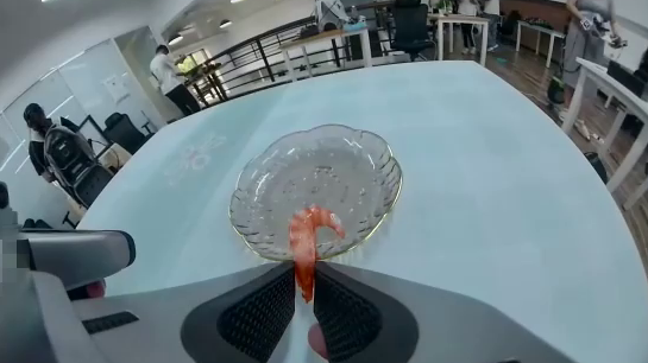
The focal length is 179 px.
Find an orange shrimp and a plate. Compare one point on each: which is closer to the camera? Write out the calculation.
Orange shrimp: pixel (304, 237), depth ≈ 10.8 cm
Plate: pixel (347, 169), depth ≈ 18.5 cm
Comparison: 10.8 < 18.5
Closer to the camera: orange shrimp
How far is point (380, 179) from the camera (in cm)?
15.3
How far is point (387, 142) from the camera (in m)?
0.204
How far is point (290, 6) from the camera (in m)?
3.929
